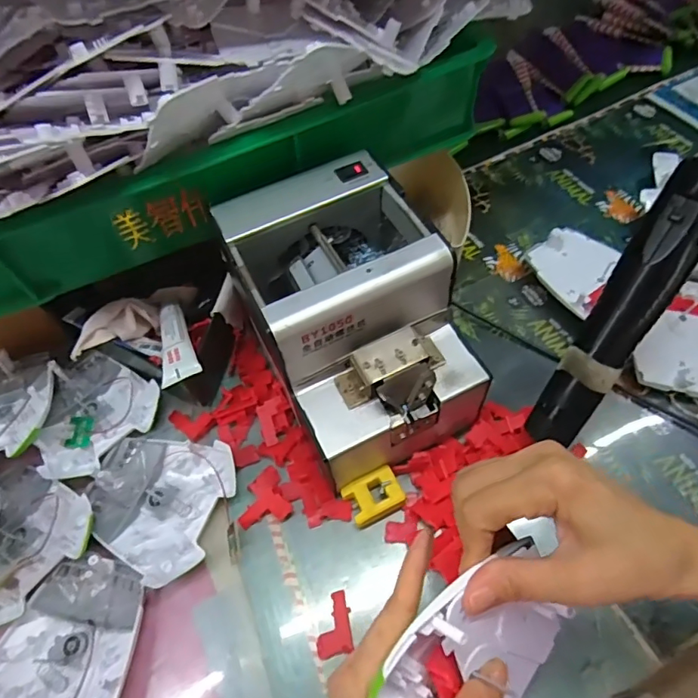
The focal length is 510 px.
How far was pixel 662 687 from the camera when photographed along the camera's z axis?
0.910 meters

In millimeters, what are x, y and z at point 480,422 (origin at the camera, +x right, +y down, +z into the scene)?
(101, 57, 392)

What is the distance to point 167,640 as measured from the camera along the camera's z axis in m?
0.342

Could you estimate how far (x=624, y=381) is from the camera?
1.349ft

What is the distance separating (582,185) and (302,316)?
389 mm

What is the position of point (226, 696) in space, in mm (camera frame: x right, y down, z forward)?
(-78, 220, 322)

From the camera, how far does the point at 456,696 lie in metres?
0.221

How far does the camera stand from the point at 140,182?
0.322 meters

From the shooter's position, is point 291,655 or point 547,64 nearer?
point 291,655

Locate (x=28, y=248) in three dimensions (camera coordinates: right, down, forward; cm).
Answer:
(-21.7, -6.8, 34.4)

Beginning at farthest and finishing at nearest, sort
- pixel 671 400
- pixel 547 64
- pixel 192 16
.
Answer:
pixel 547 64 > pixel 671 400 > pixel 192 16

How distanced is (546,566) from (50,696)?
0.313 metres

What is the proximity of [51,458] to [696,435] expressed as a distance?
1.619ft

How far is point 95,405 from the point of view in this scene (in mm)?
423

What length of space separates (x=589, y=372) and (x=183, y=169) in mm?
296

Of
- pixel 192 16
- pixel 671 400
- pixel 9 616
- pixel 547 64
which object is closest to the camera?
pixel 192 16

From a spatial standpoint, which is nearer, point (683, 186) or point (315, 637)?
point (683, 186)

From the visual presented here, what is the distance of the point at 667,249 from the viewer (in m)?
0.296

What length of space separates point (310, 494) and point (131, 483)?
0.138m

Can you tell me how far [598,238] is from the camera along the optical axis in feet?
1.581

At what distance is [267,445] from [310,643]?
139 mm

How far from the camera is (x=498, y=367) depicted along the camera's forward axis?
1.419 ft

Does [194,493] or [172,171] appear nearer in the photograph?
[172,171]
